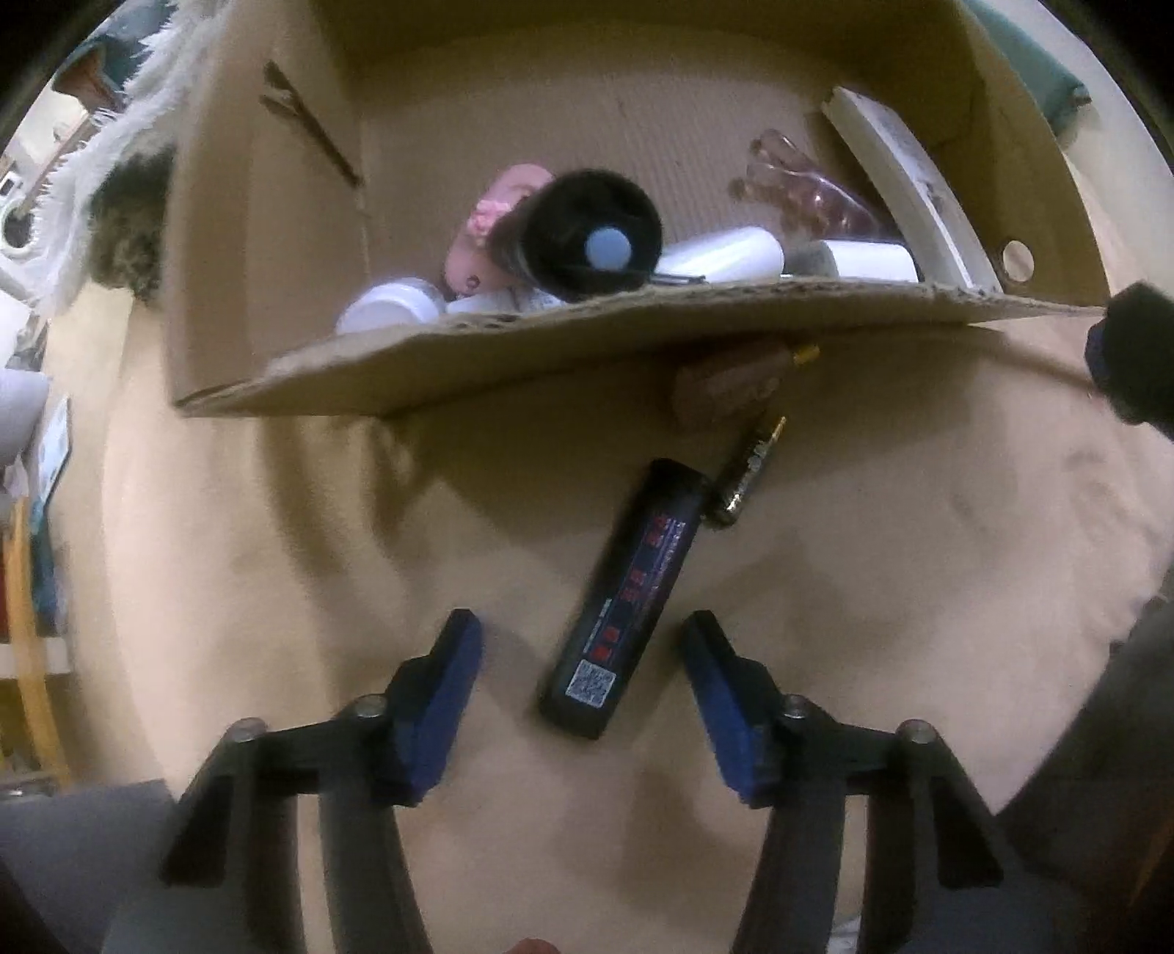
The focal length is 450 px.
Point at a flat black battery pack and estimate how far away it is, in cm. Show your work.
Location: (624, 606)
Edge pixels: (589, 581), (660, 615)
Apparent size = √((660 - 589)² + (615 - 581)²) = 79 px
True size ≈ 2.1 cm
Distance = focal length × true size / apparent size = 450 × 2.1 / 79 = 12.0 cm
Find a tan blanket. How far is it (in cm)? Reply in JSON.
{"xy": [257, 588], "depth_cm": 12.1}
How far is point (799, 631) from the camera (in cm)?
12.3
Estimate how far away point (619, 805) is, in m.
0.11
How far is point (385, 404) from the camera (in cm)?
10.8
